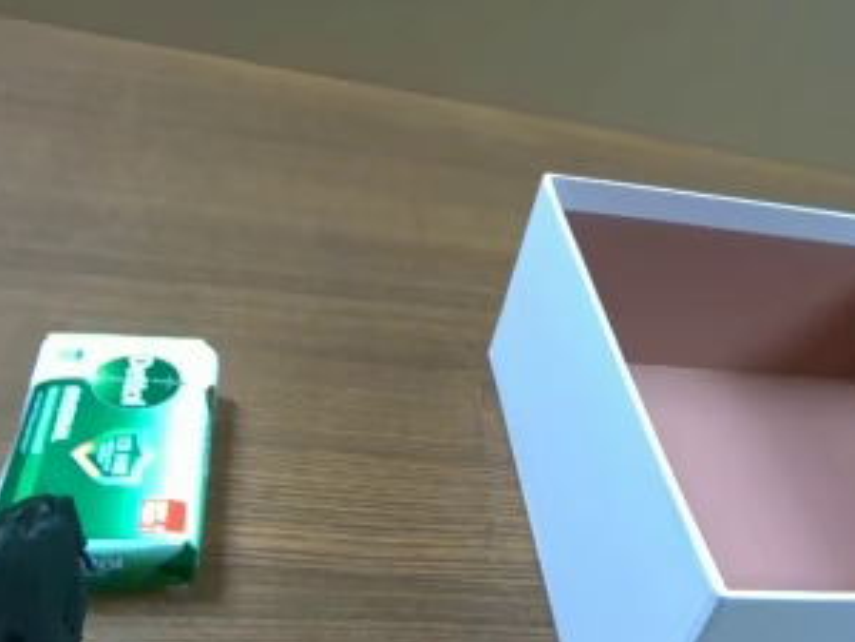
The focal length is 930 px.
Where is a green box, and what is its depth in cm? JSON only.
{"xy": [115, 432], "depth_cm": 28.0}
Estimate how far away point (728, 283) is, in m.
0.403
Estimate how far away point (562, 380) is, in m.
0.312
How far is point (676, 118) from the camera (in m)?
0.660
